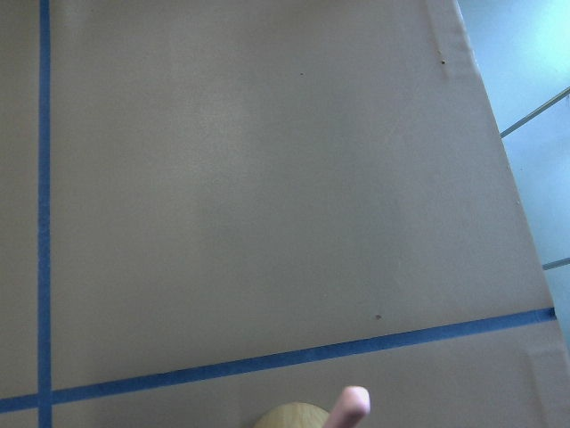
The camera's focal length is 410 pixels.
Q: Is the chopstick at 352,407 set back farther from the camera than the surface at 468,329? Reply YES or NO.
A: NO.
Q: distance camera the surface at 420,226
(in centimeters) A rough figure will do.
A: 35 cm.
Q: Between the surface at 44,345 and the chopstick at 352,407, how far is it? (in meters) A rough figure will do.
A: 0.29 m.
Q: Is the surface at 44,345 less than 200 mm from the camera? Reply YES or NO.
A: NO.
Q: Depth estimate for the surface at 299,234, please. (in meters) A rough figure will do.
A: 0.35 m.
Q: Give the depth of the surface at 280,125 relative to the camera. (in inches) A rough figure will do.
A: 15 in.
